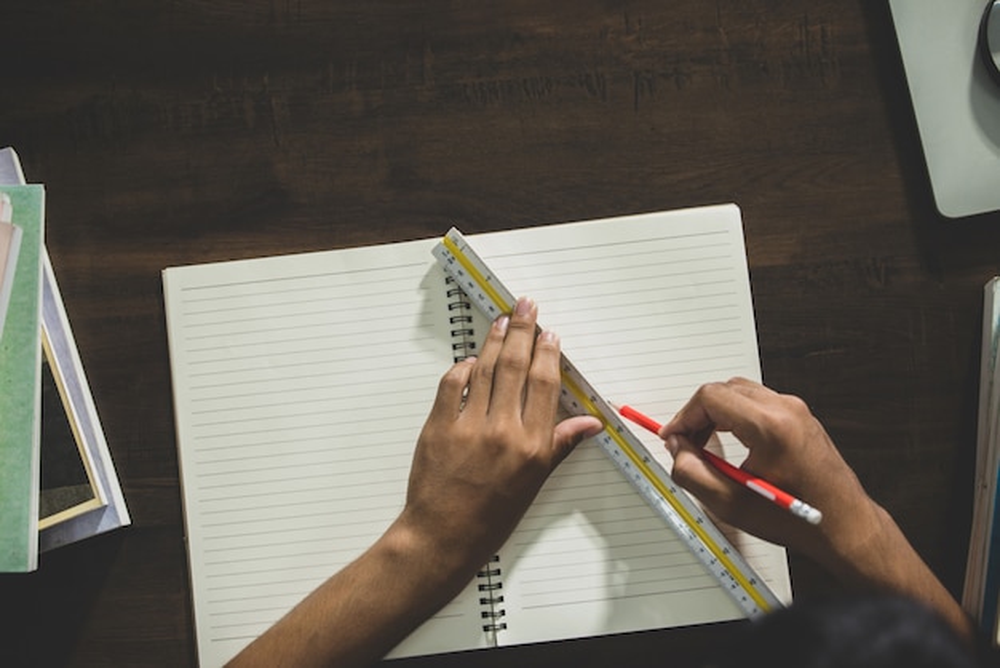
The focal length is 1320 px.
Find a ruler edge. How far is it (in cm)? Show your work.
Location: (639, 451)
Edge pixels: (444, 237), (770, 608)
Size in the image = √((770 - 444)² + (608 - 237)²) = 494 px
Physical size ≈ 31.1 cm
Distance from the camera = focal length · physical size / size in the image = 1320 · 31.1 / 494 = 83.1 cm
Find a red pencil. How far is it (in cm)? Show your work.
Location: (735, 472)
Edge pixels: (612, 405), (821, 518)
Size in the image = √((821 - 612)² + (518 - 405)²) = 238 px
Physical size ≈ 13.9 cm
Distance from the camera = focal length · physical size / size in the image = 1320 · 13.9 / 238 = 77.1 cm
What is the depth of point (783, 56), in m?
0.86
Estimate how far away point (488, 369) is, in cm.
84.4
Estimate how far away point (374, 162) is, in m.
0.86
